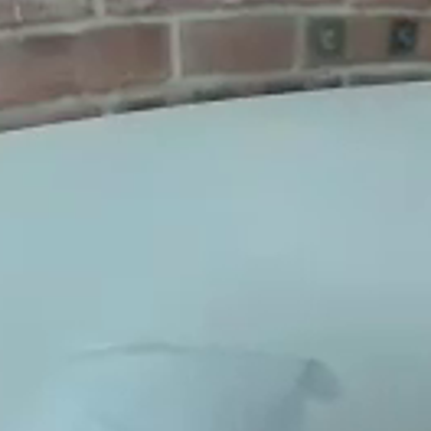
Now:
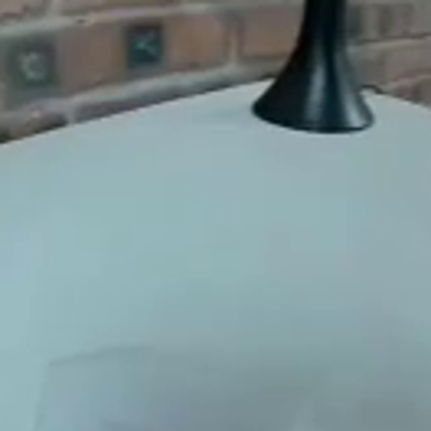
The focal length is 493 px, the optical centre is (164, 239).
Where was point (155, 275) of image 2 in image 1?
out of view
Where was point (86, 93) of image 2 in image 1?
[358, 65]
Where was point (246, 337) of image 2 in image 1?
out of view
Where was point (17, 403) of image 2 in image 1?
[383, 204]
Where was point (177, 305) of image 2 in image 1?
out of view
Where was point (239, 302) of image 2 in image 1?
out of view
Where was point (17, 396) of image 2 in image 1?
[382, 202]
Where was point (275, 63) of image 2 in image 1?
out of view
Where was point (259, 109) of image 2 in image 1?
out of view
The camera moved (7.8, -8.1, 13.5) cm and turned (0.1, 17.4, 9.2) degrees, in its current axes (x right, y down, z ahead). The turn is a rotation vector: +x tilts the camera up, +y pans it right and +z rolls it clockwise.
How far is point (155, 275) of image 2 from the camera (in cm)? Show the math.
Same point in image 1: out of view, so can't triangulate
Depth by eye: about 20.0 cm
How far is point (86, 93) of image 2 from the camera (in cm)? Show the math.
Same point in image 1: (358, 65)
Lens distortion: too large to triangulate
Depth by eye: about 36.8 cm
